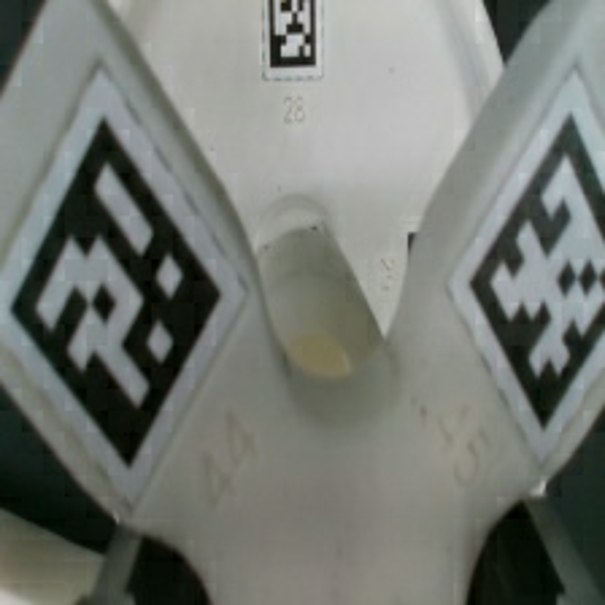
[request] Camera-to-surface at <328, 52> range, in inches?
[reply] 7.3 inches
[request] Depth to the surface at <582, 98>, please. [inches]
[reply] 2.3 inches
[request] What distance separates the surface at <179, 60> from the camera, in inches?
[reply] 7.1 inches
